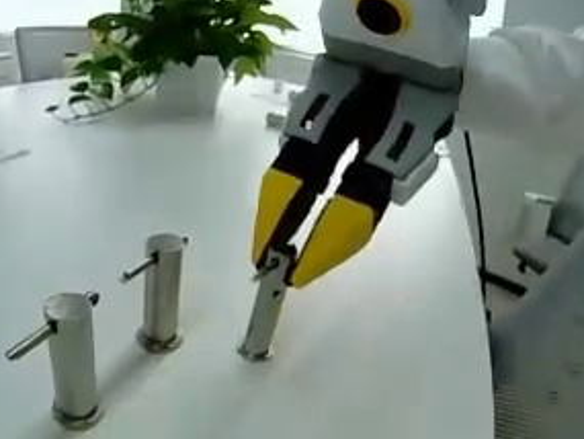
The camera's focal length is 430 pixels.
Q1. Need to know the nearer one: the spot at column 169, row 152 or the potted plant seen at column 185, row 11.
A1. spot at column 169, row 152

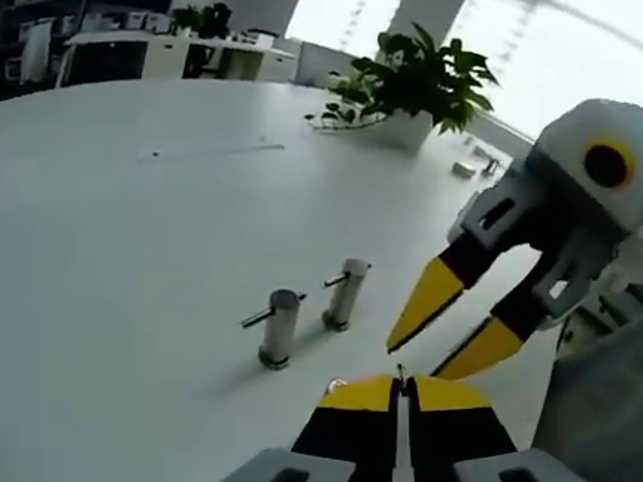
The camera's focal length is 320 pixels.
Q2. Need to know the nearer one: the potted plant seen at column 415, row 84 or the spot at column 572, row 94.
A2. potted plant seen at column 415, row 84

